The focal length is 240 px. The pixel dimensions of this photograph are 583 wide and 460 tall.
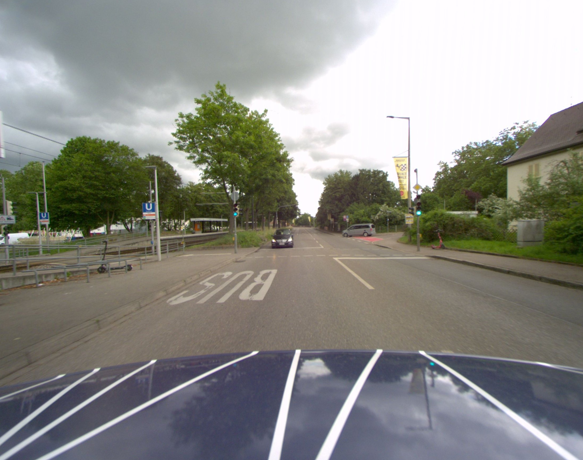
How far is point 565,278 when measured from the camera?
21.6 feet

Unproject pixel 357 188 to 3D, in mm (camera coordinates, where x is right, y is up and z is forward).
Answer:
(14572, 9060, 52116)

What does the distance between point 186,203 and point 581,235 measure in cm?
4640

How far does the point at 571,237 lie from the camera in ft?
27.8

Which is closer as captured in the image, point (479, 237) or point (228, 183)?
point (479, 237)

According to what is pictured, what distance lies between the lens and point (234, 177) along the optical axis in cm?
1759

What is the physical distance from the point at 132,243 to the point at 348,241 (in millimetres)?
23179

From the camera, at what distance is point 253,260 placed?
13003 millimetres

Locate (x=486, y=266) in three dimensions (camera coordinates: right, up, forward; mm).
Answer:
(7467, -1377, 8935)

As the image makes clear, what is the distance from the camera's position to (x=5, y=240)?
4865 cm

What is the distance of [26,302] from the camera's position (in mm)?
6088

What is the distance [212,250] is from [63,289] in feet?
39.7

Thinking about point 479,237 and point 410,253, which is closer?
point 410,253

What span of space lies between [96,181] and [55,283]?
22.9 metres

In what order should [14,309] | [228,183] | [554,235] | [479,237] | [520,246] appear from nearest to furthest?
[14,309] → [554,235] → [520,246] → [479,237] → [228,183]

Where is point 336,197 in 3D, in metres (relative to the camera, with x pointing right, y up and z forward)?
(11.08, 7.96, 58.20)

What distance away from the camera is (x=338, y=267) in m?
10.1

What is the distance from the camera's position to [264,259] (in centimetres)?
1355

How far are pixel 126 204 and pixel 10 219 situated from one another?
66.1 metres

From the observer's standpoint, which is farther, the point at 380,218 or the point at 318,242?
the point at 380,218

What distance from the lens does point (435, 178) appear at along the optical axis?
71710mm

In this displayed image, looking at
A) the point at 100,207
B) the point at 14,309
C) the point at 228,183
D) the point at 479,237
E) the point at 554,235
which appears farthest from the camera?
the point at 100,207

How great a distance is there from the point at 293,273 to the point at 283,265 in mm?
2165
